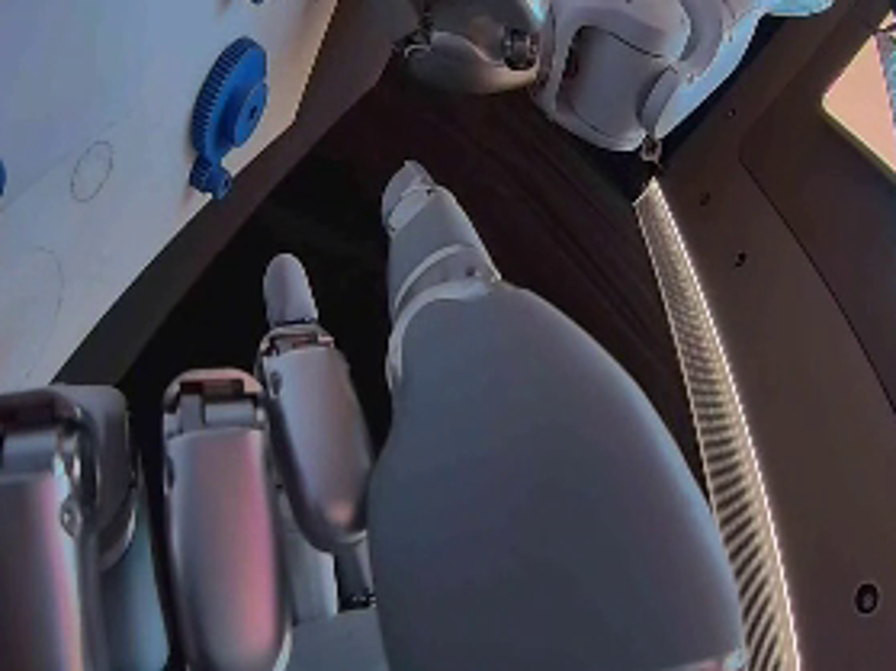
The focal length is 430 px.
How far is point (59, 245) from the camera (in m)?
0.14
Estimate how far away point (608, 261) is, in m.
1.78
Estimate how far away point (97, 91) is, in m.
0.12
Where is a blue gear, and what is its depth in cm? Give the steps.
Location: (229, 107)
Edges: (193, 186), (258, 42)
Size in pixels = √((258 − 193)² + (186 − 42)²) = 158 px
True size ≈ 7.6 cm
Distance = focal length × true size ÷ size in pixels = 430 × 7.6 ÷ 158 = 20.7 cm
